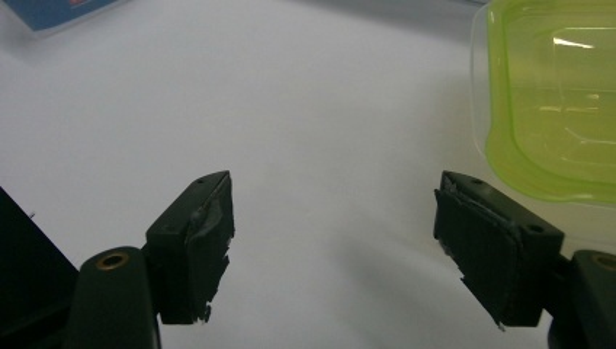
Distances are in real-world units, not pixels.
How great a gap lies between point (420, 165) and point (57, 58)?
303 millimetres

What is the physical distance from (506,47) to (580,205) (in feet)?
0.336

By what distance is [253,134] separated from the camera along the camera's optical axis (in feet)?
0.632

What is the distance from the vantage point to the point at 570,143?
15.5cm

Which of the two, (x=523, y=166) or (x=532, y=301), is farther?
(x=523, y=166)

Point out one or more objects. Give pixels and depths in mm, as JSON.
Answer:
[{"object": "green container", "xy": [558, 93], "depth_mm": 170}]

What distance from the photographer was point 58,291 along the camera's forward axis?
0.157m

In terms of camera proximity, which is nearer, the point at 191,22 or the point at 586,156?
the point at 586,156

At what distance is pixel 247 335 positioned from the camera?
0.447 feet

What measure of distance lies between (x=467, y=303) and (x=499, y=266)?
0.232 feet

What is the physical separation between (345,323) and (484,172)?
0.330 feet

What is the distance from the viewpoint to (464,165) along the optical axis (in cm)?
16.2

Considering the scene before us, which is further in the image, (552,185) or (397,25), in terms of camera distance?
(397,25)

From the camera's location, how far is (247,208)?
6.60 inches

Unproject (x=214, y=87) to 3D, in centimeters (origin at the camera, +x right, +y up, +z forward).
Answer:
(-6.5, 6.0, 21.9)

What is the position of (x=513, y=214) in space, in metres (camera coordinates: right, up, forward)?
(0.047, -0.009, 0.071)

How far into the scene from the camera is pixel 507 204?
0.247ft

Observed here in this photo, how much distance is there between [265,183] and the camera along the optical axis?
0.174 meters
